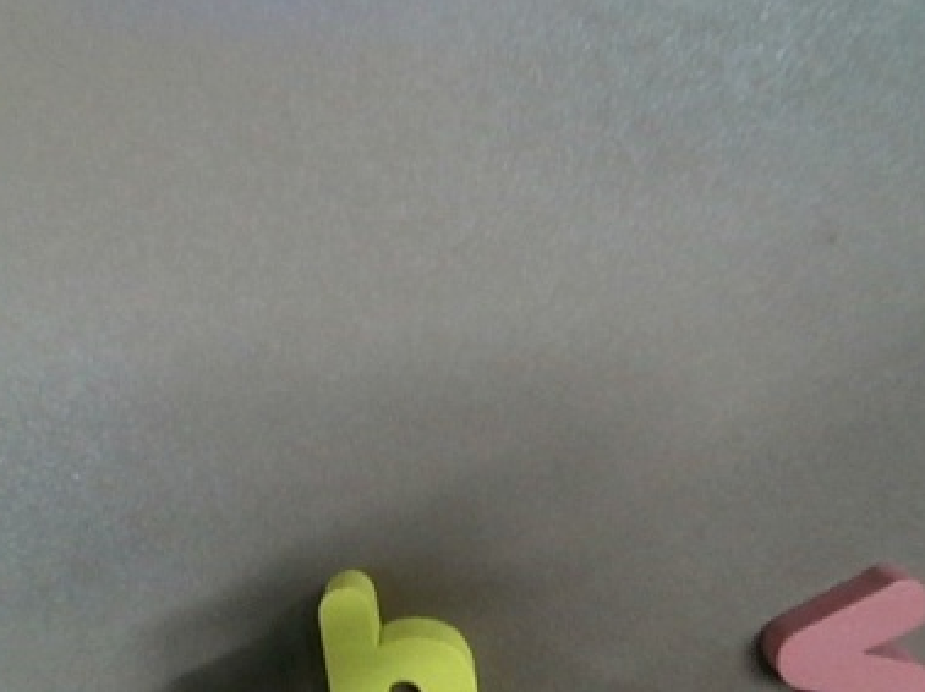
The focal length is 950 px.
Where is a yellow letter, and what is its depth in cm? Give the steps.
Location: (370, 658)
Opposite edges: (329, 683), (473, 665)
Apparent span = √((473 - 329)² + (683 - 665)²) = 145 px
Physical span ≈ 2.3 cm
Distance from the camera = focal length · physical span / apparent span = 950 · 2.3 / 145 = 15.1 cm
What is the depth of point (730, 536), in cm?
15.2
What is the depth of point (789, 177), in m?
0.143
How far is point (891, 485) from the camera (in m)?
0.150
